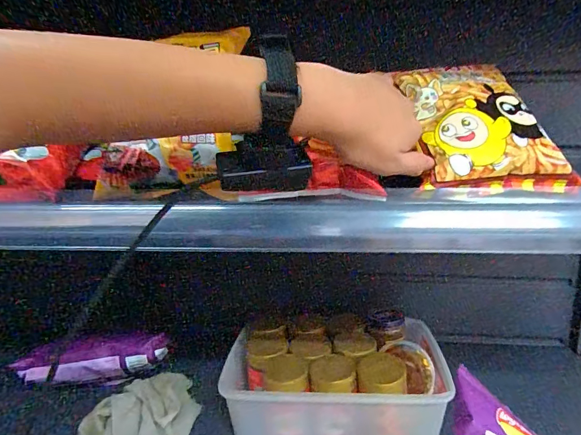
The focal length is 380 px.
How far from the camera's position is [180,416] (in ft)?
1.893

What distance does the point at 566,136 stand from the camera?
2.134ft

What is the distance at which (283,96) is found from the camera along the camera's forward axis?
251mm

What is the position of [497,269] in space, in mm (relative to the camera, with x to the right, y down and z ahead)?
(401, 98, 708)

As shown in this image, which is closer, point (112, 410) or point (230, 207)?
point (230, 207)

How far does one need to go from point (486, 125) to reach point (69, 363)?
25.80 inches

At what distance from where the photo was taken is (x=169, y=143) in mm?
366

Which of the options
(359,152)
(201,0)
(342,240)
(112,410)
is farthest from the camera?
(112,410)

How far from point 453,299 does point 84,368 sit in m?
0.658

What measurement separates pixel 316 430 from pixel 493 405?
0.970ft

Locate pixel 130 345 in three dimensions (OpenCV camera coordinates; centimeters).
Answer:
(-24.9, 20.0, 62.5)

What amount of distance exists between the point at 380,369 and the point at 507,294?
1.224 feet

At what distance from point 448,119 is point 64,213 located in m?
0.391

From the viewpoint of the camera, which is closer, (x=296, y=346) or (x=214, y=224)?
(x=214, y=224)

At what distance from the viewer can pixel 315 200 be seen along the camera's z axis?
35.9cm

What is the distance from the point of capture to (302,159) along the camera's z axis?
11.13 inches

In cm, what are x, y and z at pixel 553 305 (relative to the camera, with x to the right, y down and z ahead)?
(50.1, 16.6, 69.3)

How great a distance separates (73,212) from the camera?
397mm

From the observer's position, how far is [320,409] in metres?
0.498

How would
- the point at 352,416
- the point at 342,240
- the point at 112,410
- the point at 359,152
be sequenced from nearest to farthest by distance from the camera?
the point at 359,152
the point at 342,240
the point at 352,416
the point at 112,410

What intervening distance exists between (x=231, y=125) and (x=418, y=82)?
0.230 metres

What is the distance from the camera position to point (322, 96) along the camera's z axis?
265 millimetres

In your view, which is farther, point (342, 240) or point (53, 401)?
point (53, 401)
